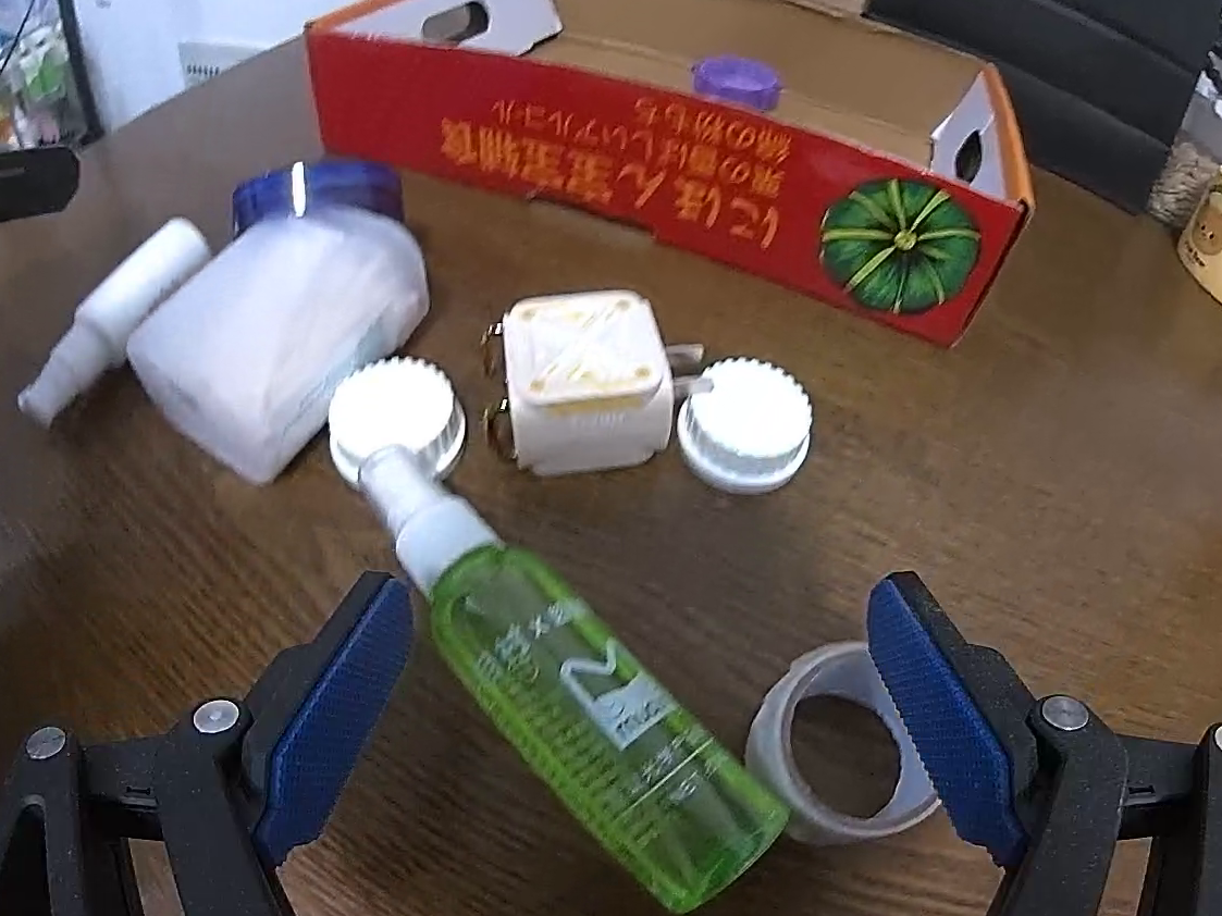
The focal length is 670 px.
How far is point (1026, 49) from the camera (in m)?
0.37
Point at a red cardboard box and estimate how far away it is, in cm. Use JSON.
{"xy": [652, 180], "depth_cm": 25.1}
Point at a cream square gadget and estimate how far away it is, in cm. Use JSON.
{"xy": [583, 381], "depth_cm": 17.1}
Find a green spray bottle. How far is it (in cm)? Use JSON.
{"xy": [592, 702], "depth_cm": 11.8}
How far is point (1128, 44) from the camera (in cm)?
33.0
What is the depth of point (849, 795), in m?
0.13
